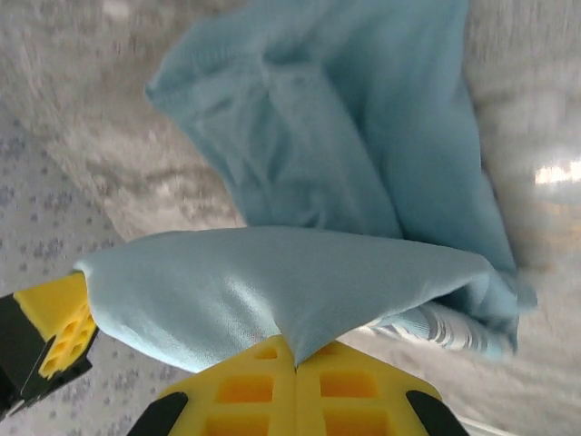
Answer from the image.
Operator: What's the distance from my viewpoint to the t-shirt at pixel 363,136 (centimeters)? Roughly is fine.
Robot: 20 centimeters
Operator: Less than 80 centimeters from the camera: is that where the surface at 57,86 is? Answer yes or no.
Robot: yes
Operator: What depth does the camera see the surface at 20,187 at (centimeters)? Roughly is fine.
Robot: 61 centimeters
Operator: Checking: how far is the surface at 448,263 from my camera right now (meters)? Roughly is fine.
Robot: 0.14 meters
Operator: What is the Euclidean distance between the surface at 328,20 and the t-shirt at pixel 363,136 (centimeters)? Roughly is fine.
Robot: 6 centimeters
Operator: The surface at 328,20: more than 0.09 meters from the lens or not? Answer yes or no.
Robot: yes
